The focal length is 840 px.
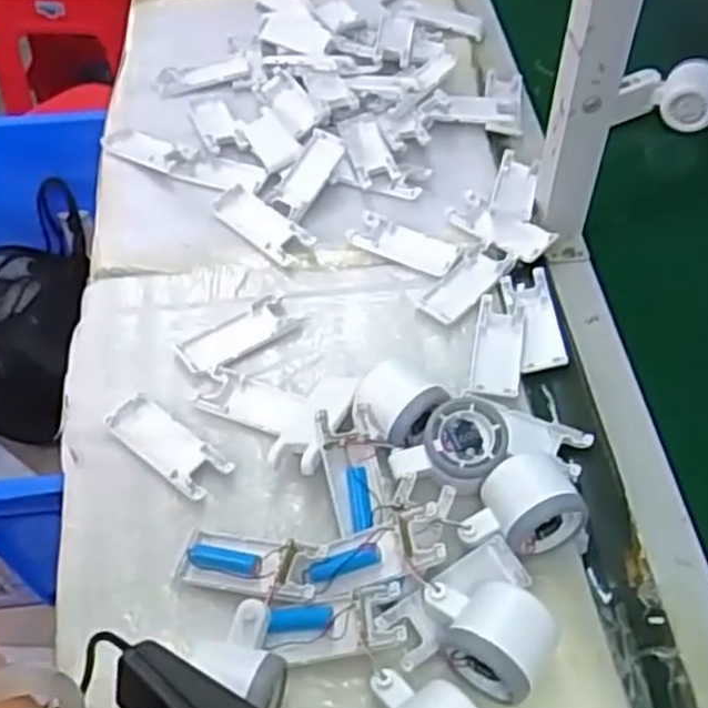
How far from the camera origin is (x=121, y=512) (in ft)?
1.980

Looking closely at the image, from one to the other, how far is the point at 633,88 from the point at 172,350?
0.568 meters

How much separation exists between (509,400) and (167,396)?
0.885ft

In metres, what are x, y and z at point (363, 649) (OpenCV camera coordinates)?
(0.006, 0.183, 0.514)

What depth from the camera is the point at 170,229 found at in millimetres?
783

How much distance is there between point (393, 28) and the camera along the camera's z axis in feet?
3.171

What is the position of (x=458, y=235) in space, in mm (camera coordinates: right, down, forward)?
(98, -110, 786)

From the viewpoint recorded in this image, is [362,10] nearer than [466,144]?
No

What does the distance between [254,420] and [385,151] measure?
0.329m

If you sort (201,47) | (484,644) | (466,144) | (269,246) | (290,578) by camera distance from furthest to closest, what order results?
(201,47) > (466,144) > (269,246) > (290,578) > (484,644)

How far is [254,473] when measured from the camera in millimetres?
619

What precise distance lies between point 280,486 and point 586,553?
22.5cm

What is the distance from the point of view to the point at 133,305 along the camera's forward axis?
73.3 cm

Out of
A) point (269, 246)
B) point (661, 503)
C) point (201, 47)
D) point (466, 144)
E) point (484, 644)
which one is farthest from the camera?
point (201, 47)

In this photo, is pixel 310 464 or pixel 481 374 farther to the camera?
pixel 481 374

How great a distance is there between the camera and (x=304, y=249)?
2.519 feet

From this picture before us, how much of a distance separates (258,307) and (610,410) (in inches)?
11.98

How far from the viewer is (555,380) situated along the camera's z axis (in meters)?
0.684

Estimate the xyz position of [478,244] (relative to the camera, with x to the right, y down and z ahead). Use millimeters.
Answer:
(114, -100, 769)

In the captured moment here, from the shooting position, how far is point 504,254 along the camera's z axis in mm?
761

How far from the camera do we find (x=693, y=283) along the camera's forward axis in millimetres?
779

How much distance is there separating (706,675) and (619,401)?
0.711ft

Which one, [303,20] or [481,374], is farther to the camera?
[303,20]
